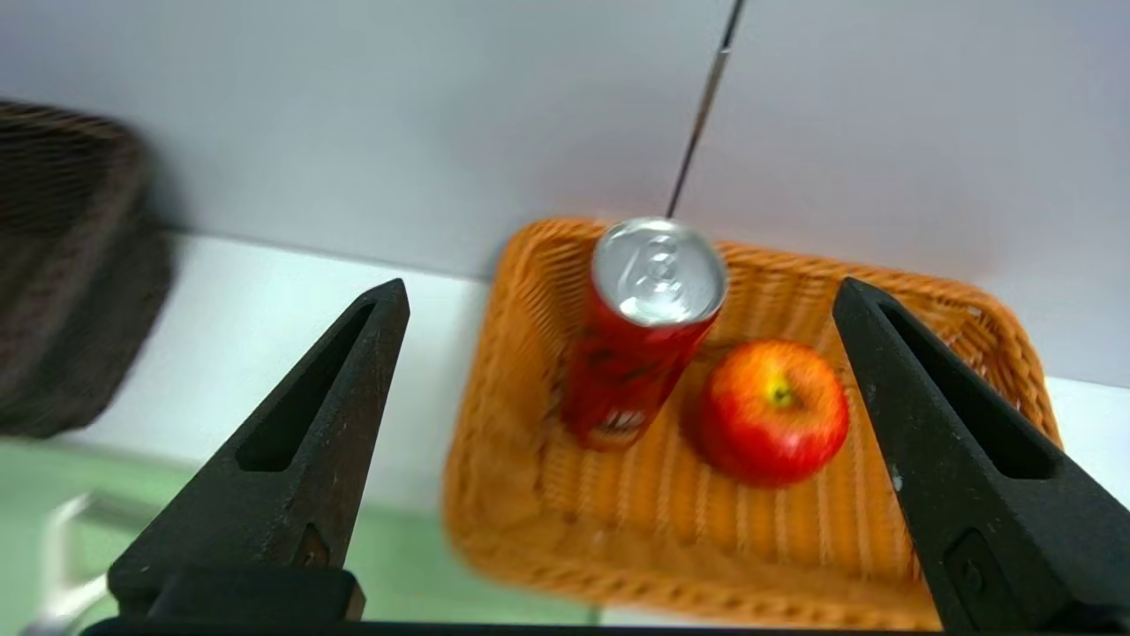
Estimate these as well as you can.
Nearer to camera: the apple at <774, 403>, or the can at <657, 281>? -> Comparing the apple at <774, 403> and the can at <657, 281>, the smaller distance from the camera belongs to the can.
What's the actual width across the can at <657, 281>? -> In reality, the can at <657, 281> is 48 millimetres wide.
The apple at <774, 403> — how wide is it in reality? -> The breadth of the apple at <774, 403> is about 74 millimetres.
